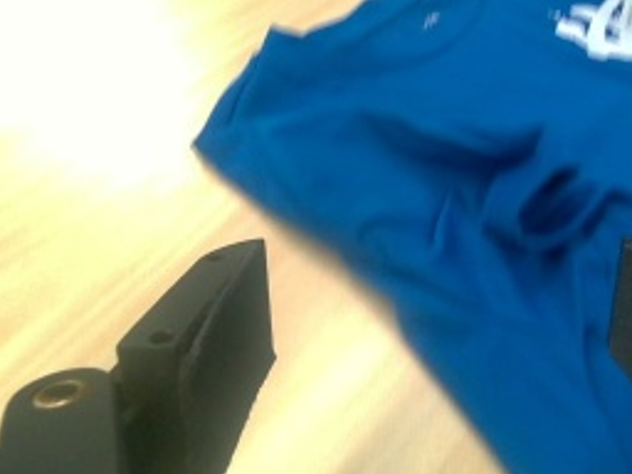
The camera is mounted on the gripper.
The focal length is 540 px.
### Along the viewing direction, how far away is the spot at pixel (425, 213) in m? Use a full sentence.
The distance from the camera to the spot at pixel (425, 213) comes out to 0.185 m.

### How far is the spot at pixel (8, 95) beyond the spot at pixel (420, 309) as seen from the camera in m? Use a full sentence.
With the spot at pixel (420, 309) set to zero depth, the spot at pixel (8, 95) sits at 0.095 m.

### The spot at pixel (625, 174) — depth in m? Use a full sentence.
From the lens, the spot at pixel (625, 174) is about 0.198 m away.

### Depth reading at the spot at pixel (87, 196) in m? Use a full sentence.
Looking through the camera, the spot at pixel (87, 196) is about 0.219 m away.

